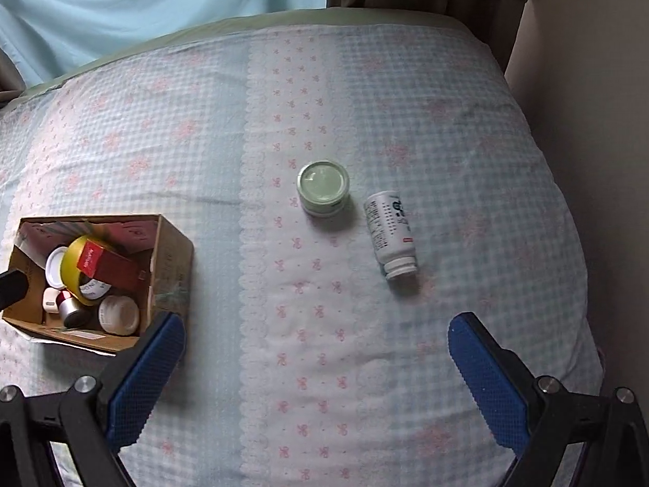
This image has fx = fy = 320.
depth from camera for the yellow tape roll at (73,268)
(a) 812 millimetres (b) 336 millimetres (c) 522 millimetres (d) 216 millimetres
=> b
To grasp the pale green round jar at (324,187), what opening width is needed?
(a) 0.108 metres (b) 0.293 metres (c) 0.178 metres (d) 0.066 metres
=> d
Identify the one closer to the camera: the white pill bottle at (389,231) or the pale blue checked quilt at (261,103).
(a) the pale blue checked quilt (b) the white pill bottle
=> b
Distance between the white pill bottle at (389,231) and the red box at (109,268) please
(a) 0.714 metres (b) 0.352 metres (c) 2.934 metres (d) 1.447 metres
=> b
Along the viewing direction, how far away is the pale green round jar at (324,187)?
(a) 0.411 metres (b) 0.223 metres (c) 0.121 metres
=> a
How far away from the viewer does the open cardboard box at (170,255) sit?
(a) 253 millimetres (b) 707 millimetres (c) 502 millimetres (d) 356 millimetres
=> d
